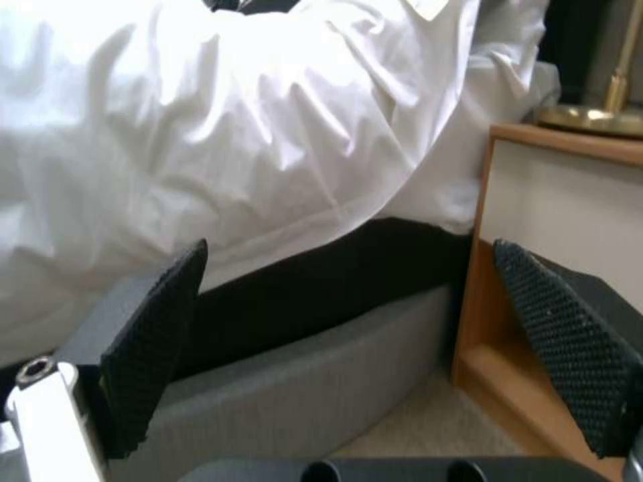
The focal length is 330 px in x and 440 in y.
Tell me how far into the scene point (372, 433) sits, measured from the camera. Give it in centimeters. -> 68.7 cm
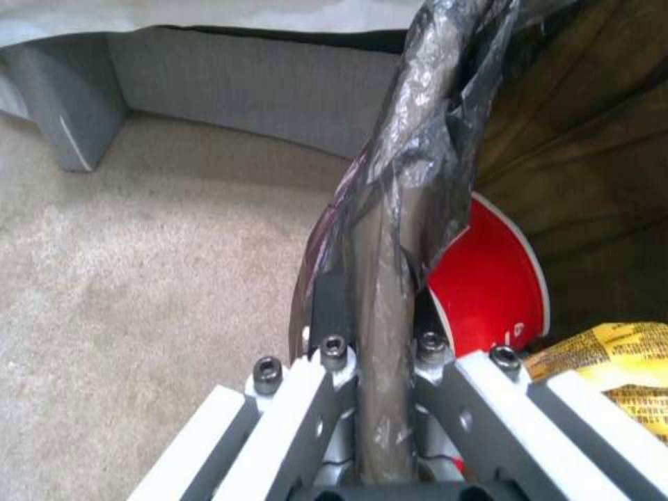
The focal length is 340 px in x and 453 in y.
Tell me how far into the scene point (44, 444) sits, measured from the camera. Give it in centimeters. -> 37.2 cm
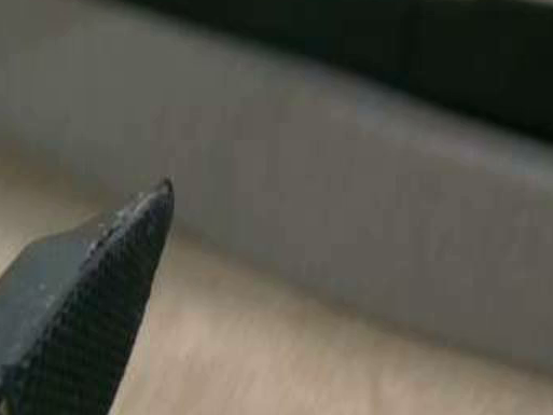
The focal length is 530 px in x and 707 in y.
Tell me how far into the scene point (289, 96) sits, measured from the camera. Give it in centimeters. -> 51.0 cm
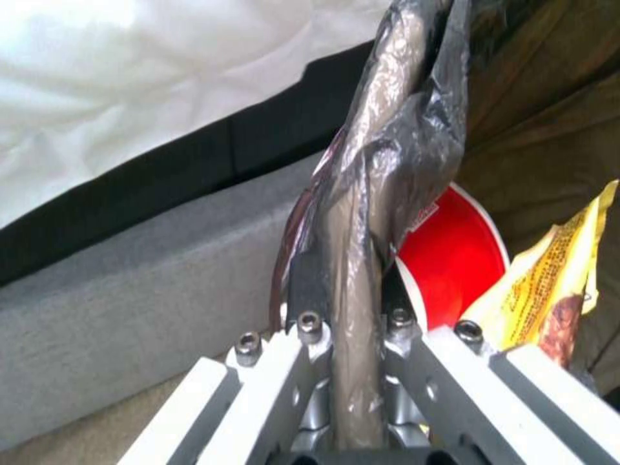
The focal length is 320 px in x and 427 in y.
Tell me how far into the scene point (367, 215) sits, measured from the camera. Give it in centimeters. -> 10.1 cm
